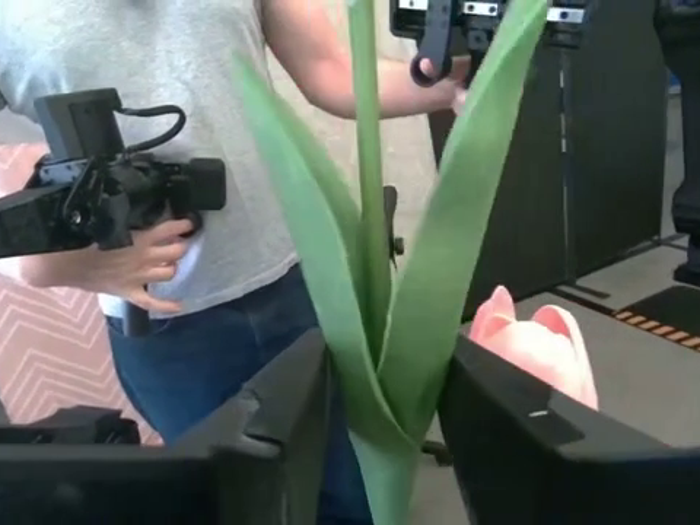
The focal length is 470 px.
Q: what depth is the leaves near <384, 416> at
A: 92 millimetres or so.
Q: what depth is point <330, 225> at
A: 84 millimetres or so.
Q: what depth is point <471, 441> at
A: 82 millimetres or so.
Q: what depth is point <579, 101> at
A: 2392 millimetres or so.
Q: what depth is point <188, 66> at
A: 513 millimetres or so.
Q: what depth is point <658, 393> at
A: 1676 millimetres or so.
